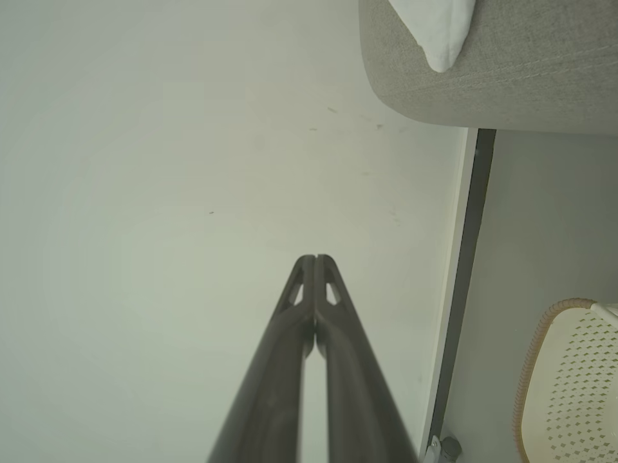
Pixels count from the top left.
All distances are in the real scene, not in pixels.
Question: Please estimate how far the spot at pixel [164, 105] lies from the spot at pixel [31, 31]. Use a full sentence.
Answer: The direct distance between the spot at pixel [164, 105] and the spot at pixel [31, 31] works out to 21.8cm.

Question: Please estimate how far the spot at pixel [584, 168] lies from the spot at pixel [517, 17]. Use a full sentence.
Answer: The direct distance between the spot at pixel [584, 168] and the spot at pixel [517, 17] works out to 40.6cm.

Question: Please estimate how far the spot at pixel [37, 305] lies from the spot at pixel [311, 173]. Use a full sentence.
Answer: The direct distance between the spot at pixel [37, 305] and the spot at pixel [311, 173] works out to 63.5cm.

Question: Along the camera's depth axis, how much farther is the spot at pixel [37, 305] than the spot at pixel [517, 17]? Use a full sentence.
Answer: The distance from the camera to the spot at pixel [37, 305] exceeds that to the spot at pixel [517, 17] by 48.4cm.

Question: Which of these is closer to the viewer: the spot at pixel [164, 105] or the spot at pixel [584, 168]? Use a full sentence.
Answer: Depth-wise, of the spot at pixel [164, 105] and the spot at pixel [584, 168], the nearer is the spot at pixel [584, 168].

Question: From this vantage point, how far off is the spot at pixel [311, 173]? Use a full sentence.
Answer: The spot at pixel [311, 173] has a depth from the camera of 62.3cm.

